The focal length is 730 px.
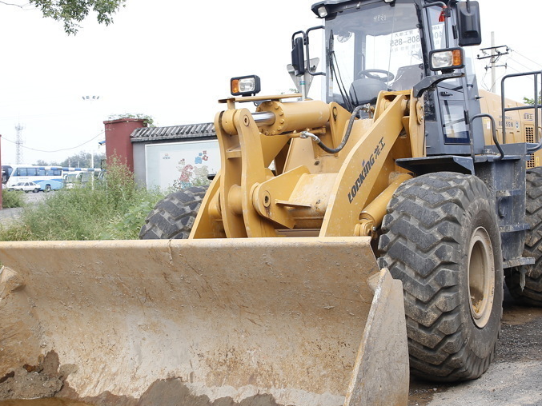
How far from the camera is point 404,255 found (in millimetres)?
4226

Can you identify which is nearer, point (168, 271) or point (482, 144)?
point (168, 271)

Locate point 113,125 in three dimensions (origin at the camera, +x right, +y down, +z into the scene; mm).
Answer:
(-3689, -1824, 16969)

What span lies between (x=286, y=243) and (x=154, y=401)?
1277mm

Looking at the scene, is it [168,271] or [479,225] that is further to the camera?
[479,225]

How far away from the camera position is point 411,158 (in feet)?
16.7

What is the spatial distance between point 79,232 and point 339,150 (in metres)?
6.91

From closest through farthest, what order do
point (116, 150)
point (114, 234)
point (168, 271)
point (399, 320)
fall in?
point (399, 320) < point (168, 271) < point (114, 234) < point (116, 150)

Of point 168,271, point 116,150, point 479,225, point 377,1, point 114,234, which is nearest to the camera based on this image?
point 168,271

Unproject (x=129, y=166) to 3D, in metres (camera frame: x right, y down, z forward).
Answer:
(-3.24, -0.83, 16.58)

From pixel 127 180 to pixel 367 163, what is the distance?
31.6 ft

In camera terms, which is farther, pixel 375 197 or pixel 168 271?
pixel 375 197

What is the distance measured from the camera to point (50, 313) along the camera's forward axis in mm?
4532

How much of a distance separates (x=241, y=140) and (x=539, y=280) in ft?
11.3

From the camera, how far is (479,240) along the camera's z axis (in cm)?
480

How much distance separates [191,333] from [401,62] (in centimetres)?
288

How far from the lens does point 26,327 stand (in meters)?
4.51

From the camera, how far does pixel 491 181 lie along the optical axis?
5.83m

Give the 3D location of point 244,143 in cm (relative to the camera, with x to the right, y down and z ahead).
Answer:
(-17, -38, 460)

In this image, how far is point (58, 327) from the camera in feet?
14.8

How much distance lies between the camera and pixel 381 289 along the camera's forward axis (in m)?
3.18

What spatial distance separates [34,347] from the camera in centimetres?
451

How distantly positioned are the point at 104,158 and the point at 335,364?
13.4 metres
